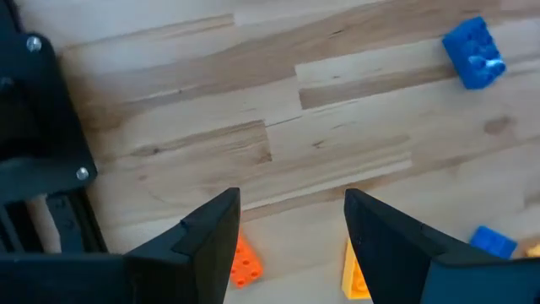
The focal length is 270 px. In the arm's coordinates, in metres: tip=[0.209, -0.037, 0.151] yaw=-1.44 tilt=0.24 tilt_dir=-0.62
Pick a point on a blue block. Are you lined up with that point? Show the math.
Blue block: at (469, 43)
Going straight down, the gripper lands at: (255, 144)
Error right in the picture: about 0.206 m
Error up in the picture: about 0.098 m
Picture right, in the arm's axes = (cos(yaw), sin(yaw)) = (cos(-1.44), sin(-1.44)) = (0.130, -0.991)
Picture up, in the arm's axes = (-sin(yaw), cos(yaw)) = (0.991, 0.130)
Move = error right * picture right + error up * picture up = 0.206 * (0.130, -0.991) + 0.098 * (0.991, 0.130) = (0.124, -0.191) m
Goal = tip + move = (0.209, -0.037) + (0.124, -0.191) = (0.333, -0.228) m
Length of the move = sqrt(0.124^2 + (-0.191)^2) = 0.228 m
Lined up (within 0.02 m)? 0.228 >= 0.02, so no
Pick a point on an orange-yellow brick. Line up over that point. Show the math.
Orange-yellow brick: at (353, 284)
Going straight down, the gripper lands at: (255, 144)
Error right in the picture: about 0.103 m
Error up in the picture: about -0.154 m
Picture right, in the arm's axes = (cos(yaw), sin(yaw)) = (cos(-1.44), sin(-1.44)) = (0.130, -0.991)
Picture up, in the arm's axes = (-sin(yaw), cos(yaw)) = (0.991, 0.130)
Move = error right * picture right + error up * picture up = 0.103 * (0.130, -0.991) + (-0.154) * (0.991, 0.130) = (-0.139, -0.122) m
Goal = tip + move = (0.209, -0.037) + (-0.139, -0.122) = (0.070, -0.159) m
Length of the move = sqrt((-0.139)^2 + (-0.122)^2) = 0.185 m
Lined up already (within 0.02 m)? 0.185 >= 0.02, so no
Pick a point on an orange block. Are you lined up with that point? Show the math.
Orange block: at (246, 270)
Going straight down, the gripper lands at: (255, 144)
Error right in the picture: about -0.012 m
Error up in the picture: about -0.127 m
Picture right, in the arm's axes = (cos(yaw), sin(yaw)) = (cos(-1.44), sin(-1.44)) = (0.130, -0.991)
Picture up, in the arm's axes = (-sin(yaw), cos(yaw)) = (0.991, 0.130)
Move = error right * picture right + error up * picture up = -0.012 * (0.130, -0.991) + (-0.127) * (0.991, 0.130) = (-0.127, -0.005) m
Goal = tip + move = (0.209, -0.037) + (-0.127, -0.005) = (0.082, -0.042) m
Length of the move = sqrt((-0.127)^2 + (-0.005)^2) = 0.127 m
Lined up (within 0.02 m)? 0.127 >= 0.02, so no
